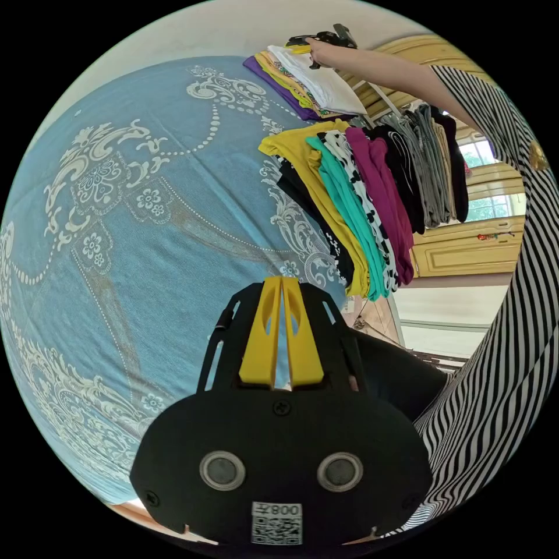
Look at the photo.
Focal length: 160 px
- Is the spot at pixel x=258, y=187 nearer to the camera than the spot at pixel x=177, y=268, or the other way round?
- The spot at pixel x=177, y=268
- Is the gap between the camera and the spot at pixel x=410, y=292 smaller than 300 centimetres?
- Yes
- the spot at pixel x=171, y=259 or the spot at pixel x=212, y=211 nearer to camera
- The spot at pixel x=171, y=259
- What depth does the camera see the spot at pixel x=321, y=203 at? Measure in cm.
- 35.6 centimetres
- Compute the depth of the spot at pixel x=269, y=167 in camera coordinates. Measure in cm.
- 37.4 centimetres
- How far does the spot at pixel x=258, y=187 sit from the spot at pixel x=321, y=203? Measure in cm.
- 15.7 centimetres
